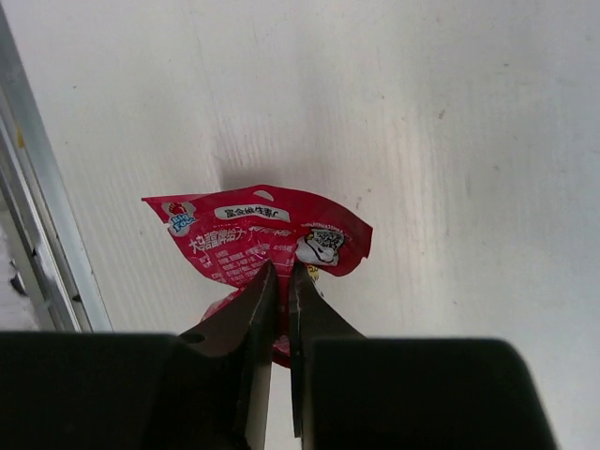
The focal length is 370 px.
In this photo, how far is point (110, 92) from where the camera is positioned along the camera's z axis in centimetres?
17.8

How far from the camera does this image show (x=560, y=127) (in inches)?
6.35

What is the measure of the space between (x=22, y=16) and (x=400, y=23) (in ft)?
0.579

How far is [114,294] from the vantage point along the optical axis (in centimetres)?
20.6

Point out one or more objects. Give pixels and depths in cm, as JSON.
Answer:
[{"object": "small pink-red packet", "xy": [258, 239], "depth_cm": 13.8}]

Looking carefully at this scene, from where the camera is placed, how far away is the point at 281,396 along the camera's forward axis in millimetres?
212

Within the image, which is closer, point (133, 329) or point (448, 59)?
point (448, 59)

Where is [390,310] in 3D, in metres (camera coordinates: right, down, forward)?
(0.047, 0.042, 0.192)

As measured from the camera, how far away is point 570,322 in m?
0.184

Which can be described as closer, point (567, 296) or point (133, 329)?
point (567, 296)

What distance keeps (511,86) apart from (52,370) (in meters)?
0.187

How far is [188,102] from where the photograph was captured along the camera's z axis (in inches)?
6.90

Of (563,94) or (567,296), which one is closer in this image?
(563,94)

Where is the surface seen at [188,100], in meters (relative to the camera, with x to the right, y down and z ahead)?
(-0.053, -0.062, 0.175)

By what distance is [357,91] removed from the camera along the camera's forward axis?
16.6cm

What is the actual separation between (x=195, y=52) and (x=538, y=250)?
0.188 metres

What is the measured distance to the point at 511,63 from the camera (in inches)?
6.18

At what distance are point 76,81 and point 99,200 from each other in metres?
0.059
